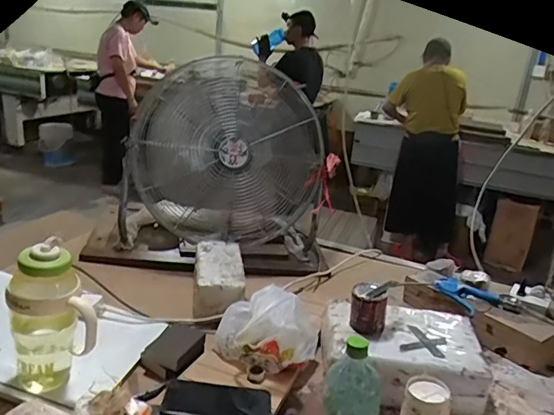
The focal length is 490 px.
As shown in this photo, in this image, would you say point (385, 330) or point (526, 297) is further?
point (526, 297)

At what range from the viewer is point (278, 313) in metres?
0.85

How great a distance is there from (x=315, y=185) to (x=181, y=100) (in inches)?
16.61

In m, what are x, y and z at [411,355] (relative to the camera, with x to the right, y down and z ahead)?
(0.227, 0.250, 0.822)

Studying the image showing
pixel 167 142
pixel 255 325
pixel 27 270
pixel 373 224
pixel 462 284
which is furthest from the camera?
pixel 373 224

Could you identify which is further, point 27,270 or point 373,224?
point 373,224

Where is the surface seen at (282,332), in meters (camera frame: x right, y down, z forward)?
(0.010, 0.211, 0.819)

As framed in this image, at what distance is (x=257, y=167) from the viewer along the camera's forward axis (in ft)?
4.12

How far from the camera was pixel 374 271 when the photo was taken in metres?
1.38

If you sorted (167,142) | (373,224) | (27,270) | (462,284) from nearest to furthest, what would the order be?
(27,270)
(462,284)
(167,142)
(373,224)

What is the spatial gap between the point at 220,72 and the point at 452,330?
2.876 ft

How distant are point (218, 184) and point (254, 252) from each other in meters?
0.22

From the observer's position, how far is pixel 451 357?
816 millimetres

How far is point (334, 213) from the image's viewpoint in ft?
8.49

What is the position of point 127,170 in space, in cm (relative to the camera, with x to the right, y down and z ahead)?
(-38.6, -9.7, 125.5)

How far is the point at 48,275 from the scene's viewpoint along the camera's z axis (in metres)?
0.74

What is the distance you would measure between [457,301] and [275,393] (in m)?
0.47

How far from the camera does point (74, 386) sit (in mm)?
810

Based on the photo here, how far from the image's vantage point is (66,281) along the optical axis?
2.491 ft

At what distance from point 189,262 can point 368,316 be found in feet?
1.69

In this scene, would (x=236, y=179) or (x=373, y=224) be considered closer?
(x=236, y=179)

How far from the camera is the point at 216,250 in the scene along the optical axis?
115.9 cm

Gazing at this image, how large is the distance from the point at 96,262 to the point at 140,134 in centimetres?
33.4
